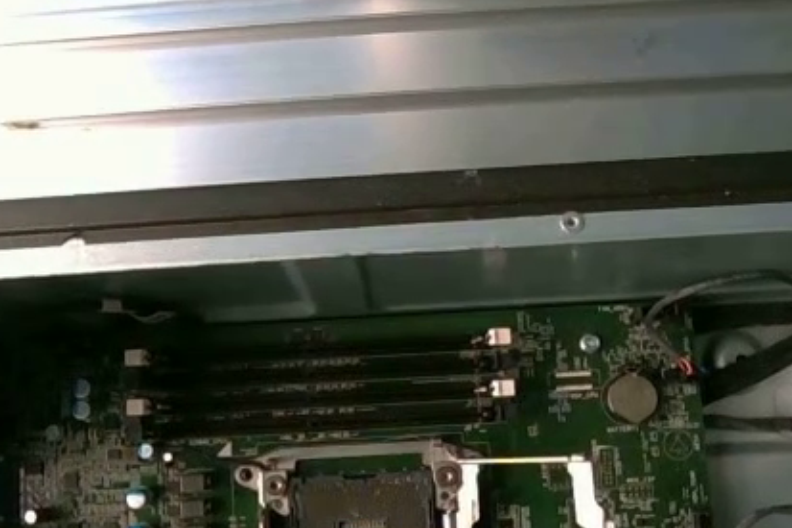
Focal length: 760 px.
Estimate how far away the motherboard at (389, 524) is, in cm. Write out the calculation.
Real span: about 28.6 cm
Endpoints: (19, 526), (710, 523)
Span in the image = sqrt((710 - 19)^2 + (526 - 523)^2) = 691 px
Distance = focal length * real span / span in the image = 760 * 28.6 / 691 = 31.5 cm
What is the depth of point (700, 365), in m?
0.331
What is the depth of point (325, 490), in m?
0.312
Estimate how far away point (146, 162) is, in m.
0.342
